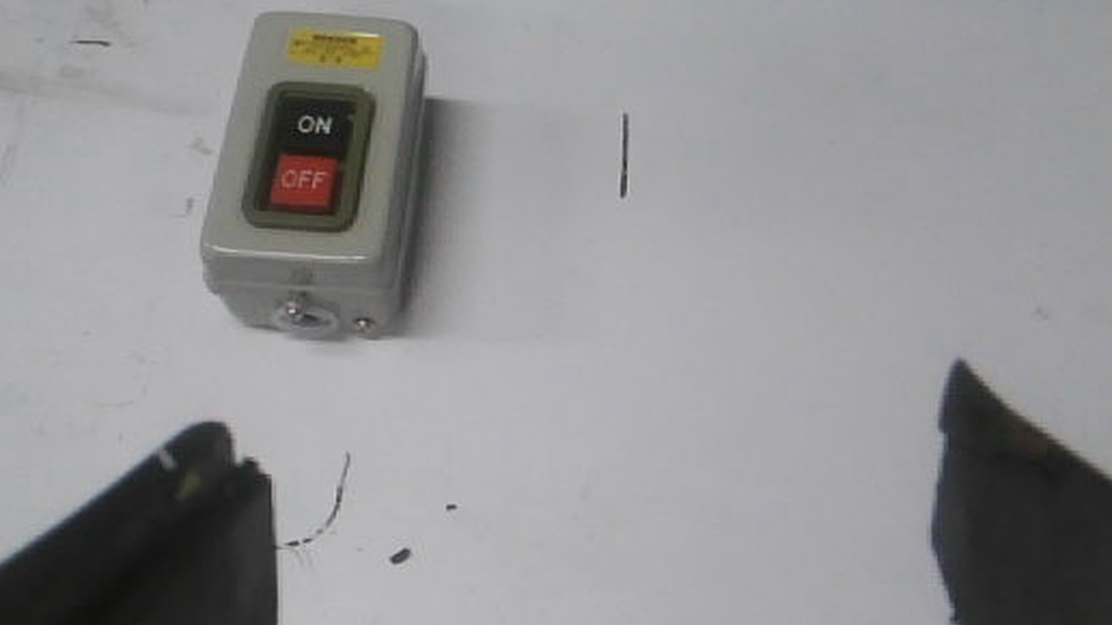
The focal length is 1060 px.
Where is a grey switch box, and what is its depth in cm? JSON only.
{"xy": [315, 182], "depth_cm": 32.0}
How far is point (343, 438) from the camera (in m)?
0.335
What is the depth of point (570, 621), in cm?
31.1
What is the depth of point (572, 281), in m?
0.369
